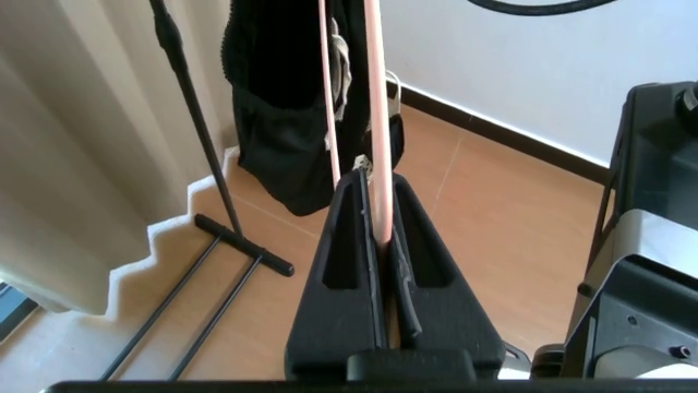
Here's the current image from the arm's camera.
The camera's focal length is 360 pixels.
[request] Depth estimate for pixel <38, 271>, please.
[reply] about 31.6 inches
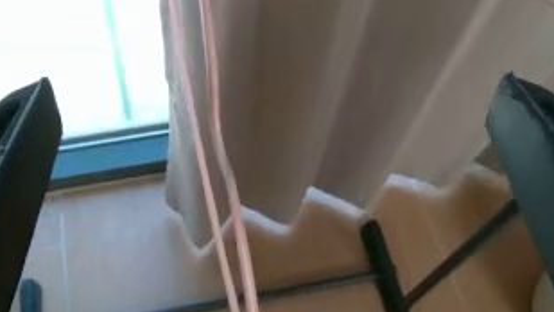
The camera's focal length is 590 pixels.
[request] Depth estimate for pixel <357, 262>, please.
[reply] about 52.3 inches
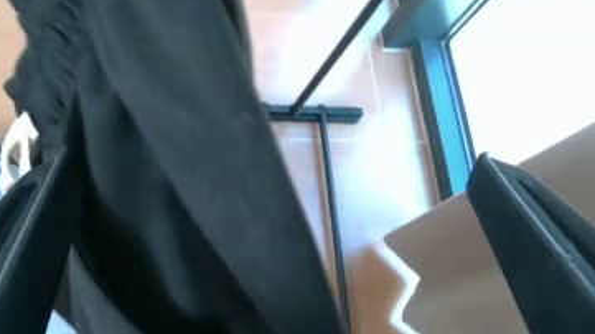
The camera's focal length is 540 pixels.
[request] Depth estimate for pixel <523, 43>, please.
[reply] about 57.9 inches
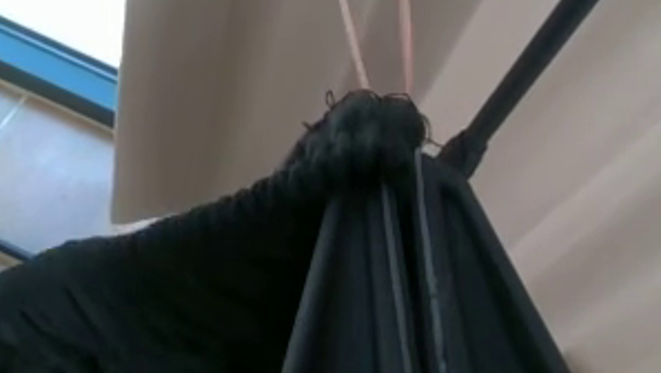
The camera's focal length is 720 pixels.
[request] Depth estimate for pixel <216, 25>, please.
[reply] about 38.3 inches
